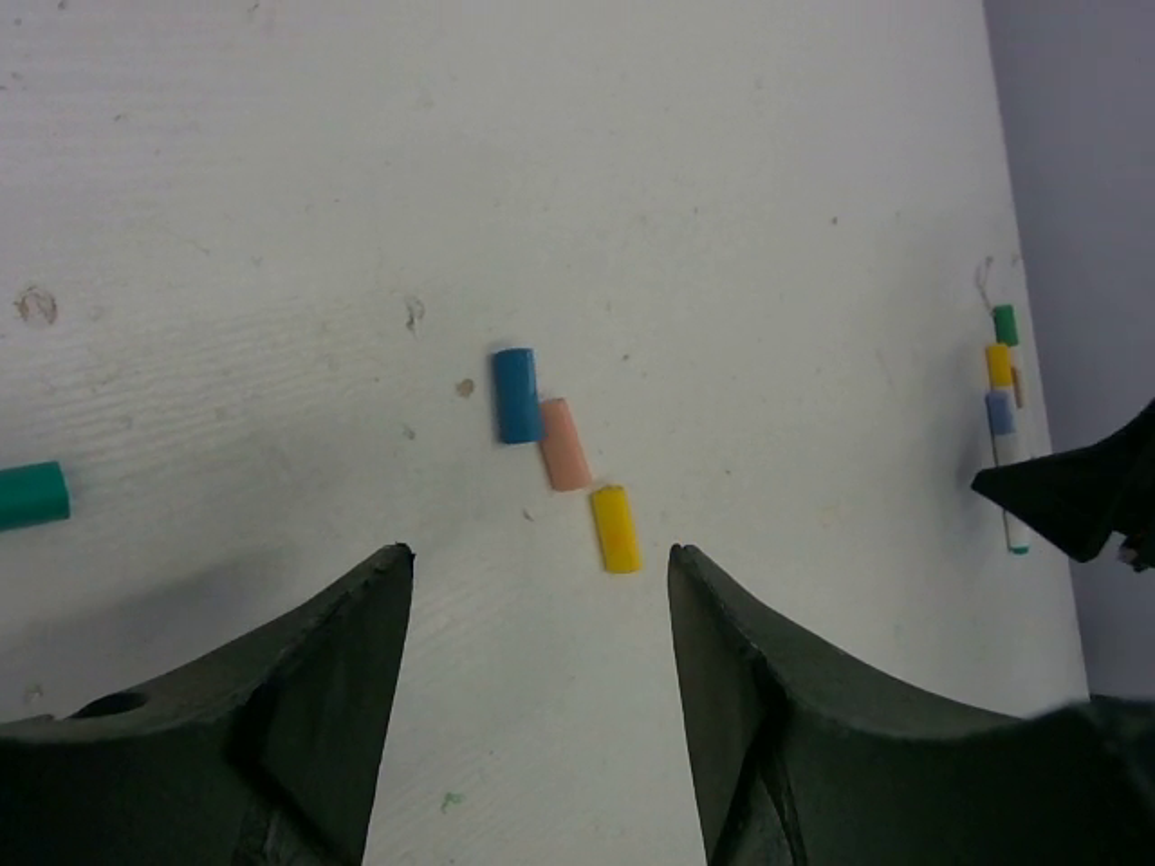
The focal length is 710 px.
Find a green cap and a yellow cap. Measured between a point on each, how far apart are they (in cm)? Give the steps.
Green cap: pixel (33, 491), depth ≈ 14.3 cm
Yellow cap: pixel (610, 506), depth ≈ 25.0 cm
Difference in the image plane ≈ 12.3 cm
Depth difference = 25.0 - 14.3 = 10.7 cm
Distance = √(difference in the image plane² + depth difference²) = √(12.3² + 10.7²) = 16.3 cm
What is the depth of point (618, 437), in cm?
26.2
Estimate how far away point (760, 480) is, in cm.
31.9
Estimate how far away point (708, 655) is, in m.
0.11
